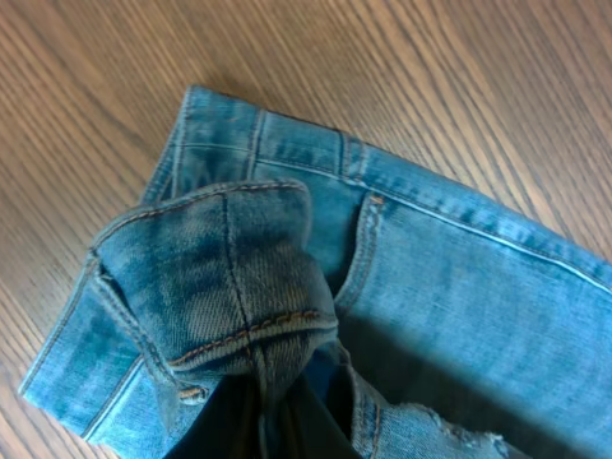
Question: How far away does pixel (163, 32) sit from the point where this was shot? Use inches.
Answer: 8.3 in.

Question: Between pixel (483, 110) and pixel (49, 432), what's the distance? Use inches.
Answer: 12.6 in.

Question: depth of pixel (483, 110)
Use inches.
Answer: 8.8 in.

